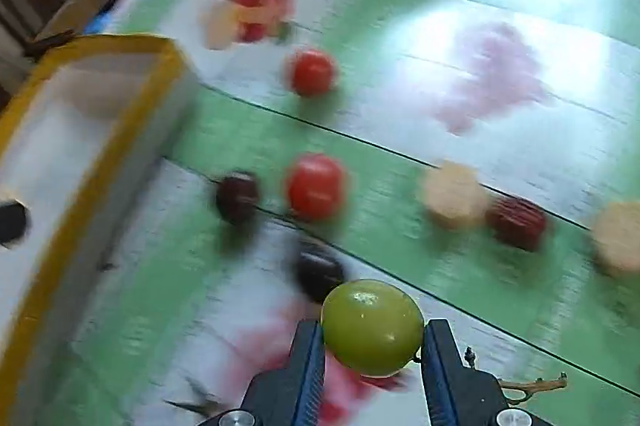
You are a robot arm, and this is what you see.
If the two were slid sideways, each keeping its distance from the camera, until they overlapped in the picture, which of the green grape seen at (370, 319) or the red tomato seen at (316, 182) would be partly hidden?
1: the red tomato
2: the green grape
1
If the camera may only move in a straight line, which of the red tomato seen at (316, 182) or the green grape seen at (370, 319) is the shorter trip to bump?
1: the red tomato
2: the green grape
2
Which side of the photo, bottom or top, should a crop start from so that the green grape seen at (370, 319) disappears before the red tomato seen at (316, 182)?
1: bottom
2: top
1
